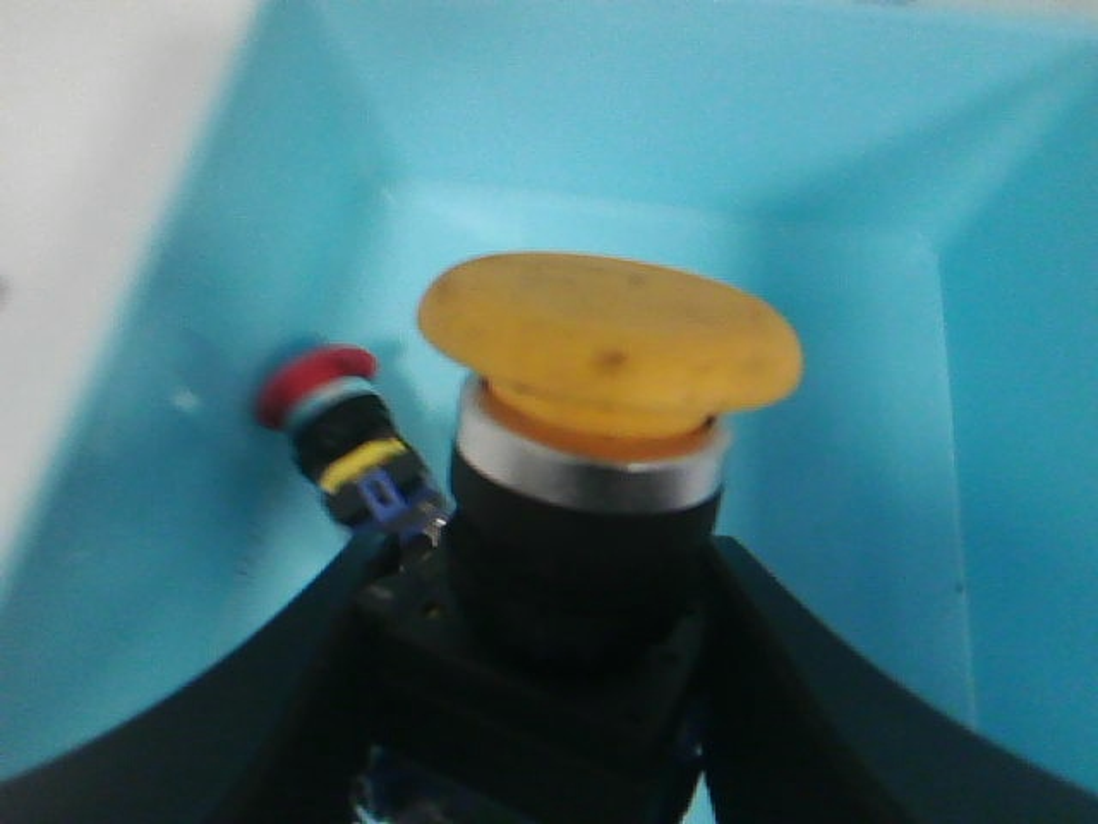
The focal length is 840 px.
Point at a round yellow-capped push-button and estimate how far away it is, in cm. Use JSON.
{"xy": [604, 347], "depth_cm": 8.5}
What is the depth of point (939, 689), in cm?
25.3
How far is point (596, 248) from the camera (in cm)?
32.0
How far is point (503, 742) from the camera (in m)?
0.068
